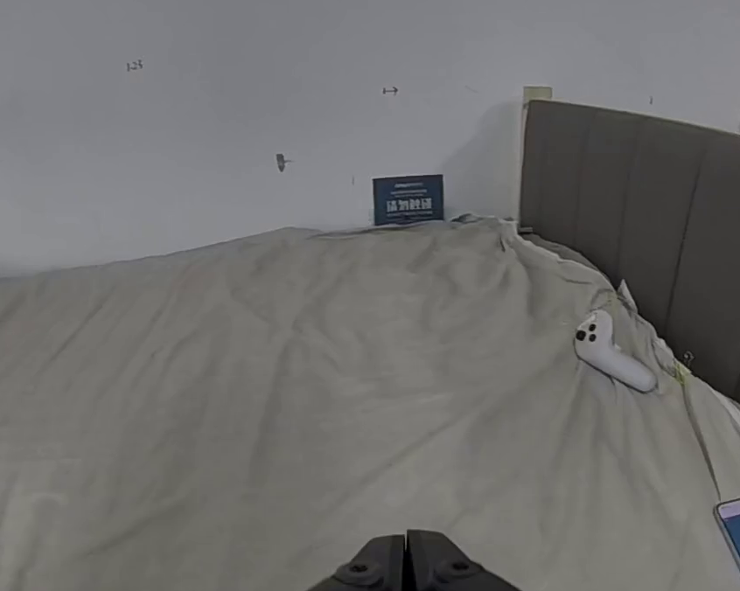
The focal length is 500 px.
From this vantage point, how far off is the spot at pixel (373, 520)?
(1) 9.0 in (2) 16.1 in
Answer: (2) 16.1 in
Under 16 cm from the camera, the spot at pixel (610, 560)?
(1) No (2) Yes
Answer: (1) No
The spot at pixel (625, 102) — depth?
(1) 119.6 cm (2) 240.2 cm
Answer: (1) 119.6 cm
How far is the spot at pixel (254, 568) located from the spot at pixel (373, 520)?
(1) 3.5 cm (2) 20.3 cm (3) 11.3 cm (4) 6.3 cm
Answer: (3) 11.3 cm
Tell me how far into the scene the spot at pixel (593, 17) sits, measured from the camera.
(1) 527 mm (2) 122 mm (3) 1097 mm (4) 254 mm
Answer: (3) 1097 mm
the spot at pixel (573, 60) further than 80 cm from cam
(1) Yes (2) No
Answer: (1) Yes
